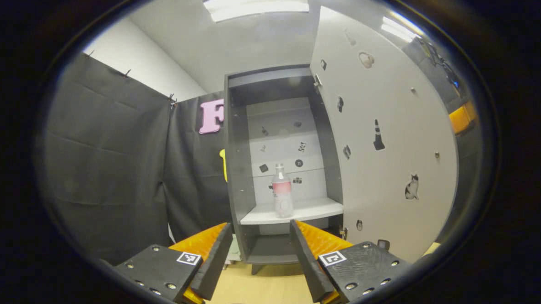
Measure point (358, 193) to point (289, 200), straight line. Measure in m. 0.224 metres
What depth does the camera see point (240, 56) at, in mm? 1793 millimetres
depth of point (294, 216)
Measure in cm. 44.1 centimetres
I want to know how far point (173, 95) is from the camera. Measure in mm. 1221 millimetres
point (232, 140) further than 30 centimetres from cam yes
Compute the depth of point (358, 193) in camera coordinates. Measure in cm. 31.1 centimetres
